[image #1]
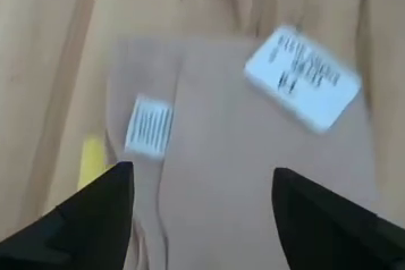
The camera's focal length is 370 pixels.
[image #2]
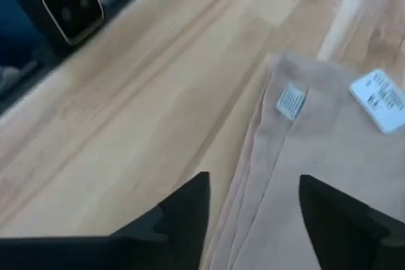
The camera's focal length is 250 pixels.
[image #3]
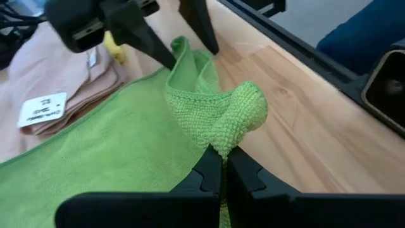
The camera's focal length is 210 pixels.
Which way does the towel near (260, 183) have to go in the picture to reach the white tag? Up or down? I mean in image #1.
up
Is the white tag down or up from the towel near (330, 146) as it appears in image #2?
up
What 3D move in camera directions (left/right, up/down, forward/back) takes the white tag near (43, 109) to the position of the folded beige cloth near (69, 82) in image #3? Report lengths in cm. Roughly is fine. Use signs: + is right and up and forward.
(2, 3, 2)
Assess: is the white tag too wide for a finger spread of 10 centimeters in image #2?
Nope.
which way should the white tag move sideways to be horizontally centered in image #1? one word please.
left
